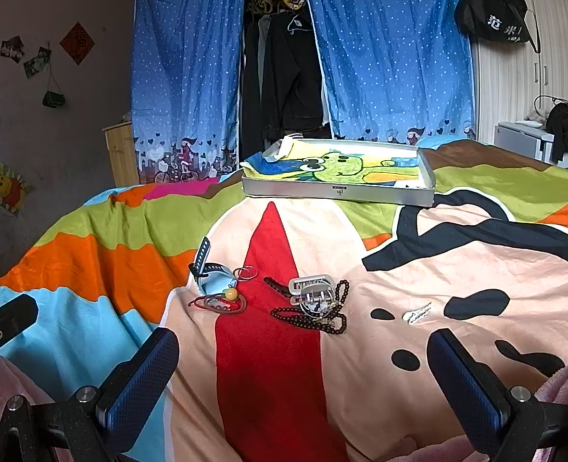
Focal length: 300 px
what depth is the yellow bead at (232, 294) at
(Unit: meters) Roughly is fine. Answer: 0.40 meters
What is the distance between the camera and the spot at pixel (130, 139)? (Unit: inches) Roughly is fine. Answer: 62 inches
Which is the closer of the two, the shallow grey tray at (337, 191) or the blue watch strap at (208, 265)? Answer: the blue watch strap
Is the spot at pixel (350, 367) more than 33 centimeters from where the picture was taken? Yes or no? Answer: no
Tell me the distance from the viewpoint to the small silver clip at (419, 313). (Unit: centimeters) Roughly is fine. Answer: 33 centimeters
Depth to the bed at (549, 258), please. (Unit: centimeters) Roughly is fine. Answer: 31 centimeters
